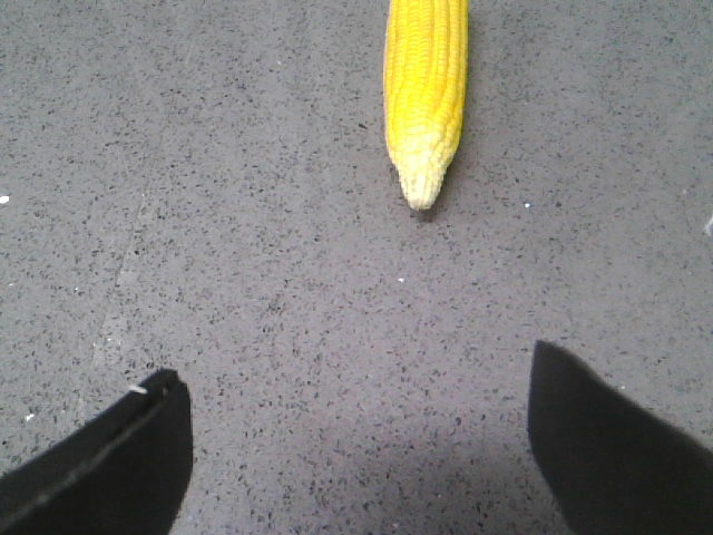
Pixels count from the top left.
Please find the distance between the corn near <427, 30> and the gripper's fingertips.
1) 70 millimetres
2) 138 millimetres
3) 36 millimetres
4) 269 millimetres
4)
